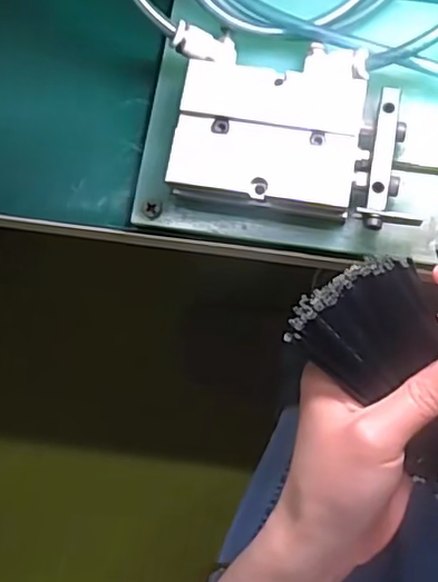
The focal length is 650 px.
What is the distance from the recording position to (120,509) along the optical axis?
57.60 inches

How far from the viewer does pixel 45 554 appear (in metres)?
1.43

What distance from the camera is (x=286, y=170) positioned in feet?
0.86

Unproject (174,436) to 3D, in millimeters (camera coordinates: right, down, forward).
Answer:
(-87, 323, 1489)

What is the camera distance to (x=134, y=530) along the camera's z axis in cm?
145.3

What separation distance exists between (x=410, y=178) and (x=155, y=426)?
127.0 centimetres

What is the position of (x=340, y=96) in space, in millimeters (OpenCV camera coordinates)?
(51, -80, 264)

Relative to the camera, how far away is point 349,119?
26.1 centimetres

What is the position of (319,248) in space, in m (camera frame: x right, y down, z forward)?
(0.044, -0.018, 0.276)

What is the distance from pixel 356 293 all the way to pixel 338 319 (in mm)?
13

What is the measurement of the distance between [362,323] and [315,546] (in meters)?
0.10

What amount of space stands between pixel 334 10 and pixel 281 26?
0.03 m

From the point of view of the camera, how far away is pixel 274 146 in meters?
0.27

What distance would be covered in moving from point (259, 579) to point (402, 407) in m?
0.10

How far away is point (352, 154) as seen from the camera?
0.26 m

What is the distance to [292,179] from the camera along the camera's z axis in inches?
10.29

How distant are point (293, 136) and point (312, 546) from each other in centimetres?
17.1

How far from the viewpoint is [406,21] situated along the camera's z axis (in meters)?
0.28
